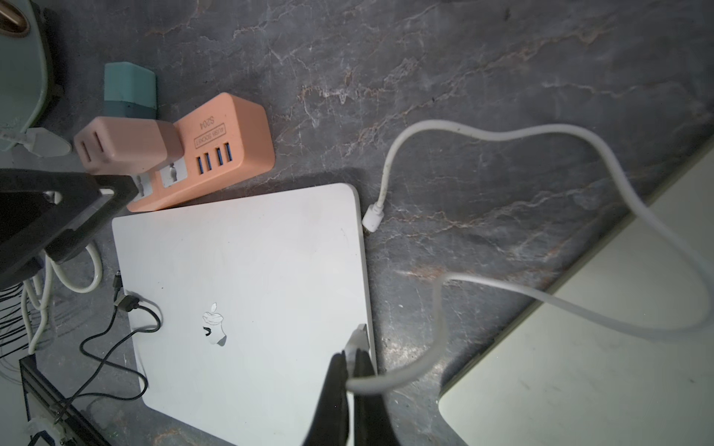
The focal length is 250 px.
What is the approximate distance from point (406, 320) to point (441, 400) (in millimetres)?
45

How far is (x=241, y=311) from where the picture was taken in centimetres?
21.0

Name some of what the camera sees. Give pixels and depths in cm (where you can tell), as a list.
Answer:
- smooth white cable (386,170)
- mirrored Apple logo (214,323): 22.6 cm
- matte silver laptop (240,251): 20.3 cm
- table (463,58): 13.6 cm

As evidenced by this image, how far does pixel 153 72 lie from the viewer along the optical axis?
9.38 inches

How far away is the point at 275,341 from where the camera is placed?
0.648 feet

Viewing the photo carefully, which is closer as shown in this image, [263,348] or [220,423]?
[263,348]

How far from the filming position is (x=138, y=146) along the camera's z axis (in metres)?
0.164

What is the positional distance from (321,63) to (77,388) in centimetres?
61.6

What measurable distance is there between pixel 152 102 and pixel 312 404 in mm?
291

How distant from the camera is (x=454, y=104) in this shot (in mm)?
140

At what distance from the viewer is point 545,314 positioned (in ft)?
0.403

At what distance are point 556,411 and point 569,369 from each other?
0.073ft

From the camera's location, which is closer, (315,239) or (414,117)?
(414,117)

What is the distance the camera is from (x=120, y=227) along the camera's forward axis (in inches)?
10.92

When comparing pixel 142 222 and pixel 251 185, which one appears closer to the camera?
pixel 251 185

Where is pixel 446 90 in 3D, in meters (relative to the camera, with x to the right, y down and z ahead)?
(0.054, -0.069, 0.141)

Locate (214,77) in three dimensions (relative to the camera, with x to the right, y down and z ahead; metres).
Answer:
(-0.115, -0.114, 0.212)

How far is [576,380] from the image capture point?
0.393ft
